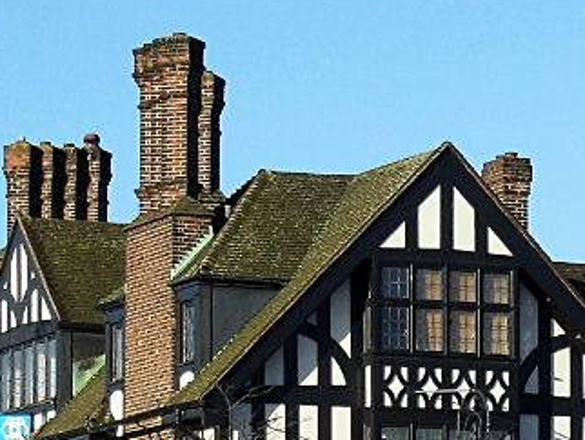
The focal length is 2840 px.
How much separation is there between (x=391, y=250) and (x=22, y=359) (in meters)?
11.8

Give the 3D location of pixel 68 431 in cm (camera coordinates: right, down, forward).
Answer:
(-407, 384, 5142)

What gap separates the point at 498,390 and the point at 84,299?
10.6 m

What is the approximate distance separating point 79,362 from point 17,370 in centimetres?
242

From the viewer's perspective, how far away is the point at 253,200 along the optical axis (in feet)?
164

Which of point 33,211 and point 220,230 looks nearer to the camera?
point 220,230

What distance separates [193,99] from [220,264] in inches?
138

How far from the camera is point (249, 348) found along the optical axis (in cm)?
4535

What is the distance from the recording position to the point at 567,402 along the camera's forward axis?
159 ft

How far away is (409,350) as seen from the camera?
153 feet

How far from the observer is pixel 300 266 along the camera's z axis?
159 feet

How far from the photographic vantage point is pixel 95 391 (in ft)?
174

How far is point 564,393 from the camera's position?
4835cm

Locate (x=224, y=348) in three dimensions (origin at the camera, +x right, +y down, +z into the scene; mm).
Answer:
(-1141, 2143, 47476)

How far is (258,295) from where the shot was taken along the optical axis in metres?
48.1

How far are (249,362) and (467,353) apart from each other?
3.95m

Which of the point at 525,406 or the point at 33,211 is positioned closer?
the point at 525,406

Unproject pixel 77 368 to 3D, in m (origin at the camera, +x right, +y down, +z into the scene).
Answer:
(-4.10, 2.82, 54.06)

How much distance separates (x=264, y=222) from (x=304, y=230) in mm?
712

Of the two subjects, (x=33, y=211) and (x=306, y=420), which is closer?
(x=306, y=420)

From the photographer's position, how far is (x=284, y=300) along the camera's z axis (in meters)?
47.0
